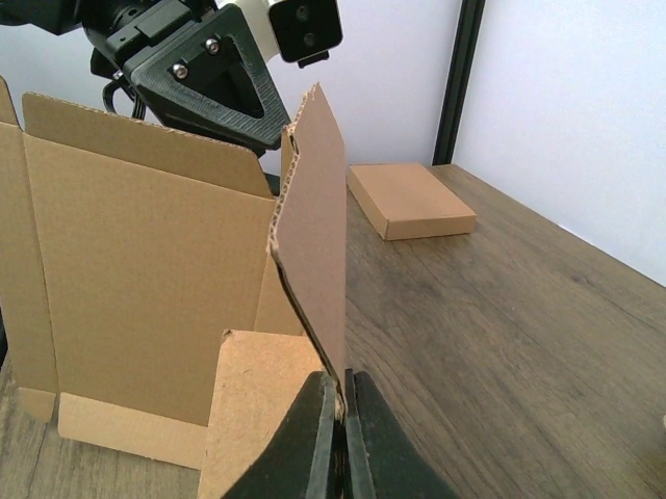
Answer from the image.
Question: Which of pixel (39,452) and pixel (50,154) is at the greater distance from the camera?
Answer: pixel (39,452)

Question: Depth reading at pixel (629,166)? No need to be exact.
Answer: 54cm

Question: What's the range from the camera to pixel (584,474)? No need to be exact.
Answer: 29cm

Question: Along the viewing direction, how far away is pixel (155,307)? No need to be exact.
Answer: 24cm

